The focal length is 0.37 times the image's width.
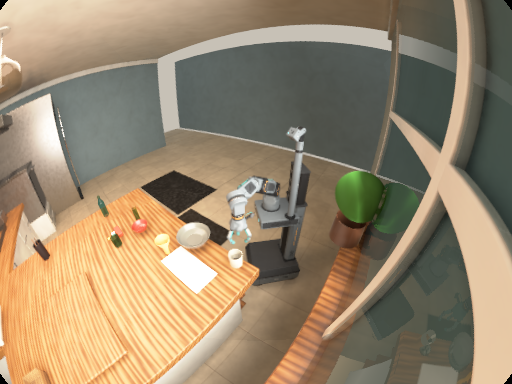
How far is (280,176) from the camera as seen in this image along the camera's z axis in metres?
4.026

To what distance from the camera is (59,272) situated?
2.575 feet

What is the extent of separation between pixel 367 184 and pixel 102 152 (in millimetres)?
5942

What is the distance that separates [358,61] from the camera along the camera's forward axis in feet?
10.764

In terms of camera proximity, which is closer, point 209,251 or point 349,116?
point 209,251

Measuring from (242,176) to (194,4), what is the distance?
3274 mm

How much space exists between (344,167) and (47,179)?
712.4 cm

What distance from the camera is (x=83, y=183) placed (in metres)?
3.739

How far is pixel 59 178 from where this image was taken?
2493 mm

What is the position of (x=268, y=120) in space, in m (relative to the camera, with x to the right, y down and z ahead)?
(0.383, -2.190, 5.508)

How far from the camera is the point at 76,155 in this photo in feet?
10.996

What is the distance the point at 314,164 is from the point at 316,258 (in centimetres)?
295.7

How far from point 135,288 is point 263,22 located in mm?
3636

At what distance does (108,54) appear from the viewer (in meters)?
2.318

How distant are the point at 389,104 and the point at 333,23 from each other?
1.560 meters

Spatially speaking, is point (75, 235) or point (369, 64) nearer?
point (75, 235)

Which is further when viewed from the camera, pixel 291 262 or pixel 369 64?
pixel 369 64

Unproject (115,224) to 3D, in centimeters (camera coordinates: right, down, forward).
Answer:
(-122.4, 28.3, 131.6)

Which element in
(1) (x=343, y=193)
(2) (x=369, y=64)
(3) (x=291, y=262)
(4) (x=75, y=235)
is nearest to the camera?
(1) (x=343, y=193)

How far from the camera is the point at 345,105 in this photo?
4.030 m

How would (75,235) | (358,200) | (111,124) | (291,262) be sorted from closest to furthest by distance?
(358,200), (75,235), (291,262), (111,124)

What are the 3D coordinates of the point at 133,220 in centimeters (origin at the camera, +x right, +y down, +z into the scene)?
(-105.3, 24.5, 137.9)

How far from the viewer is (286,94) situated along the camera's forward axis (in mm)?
4784
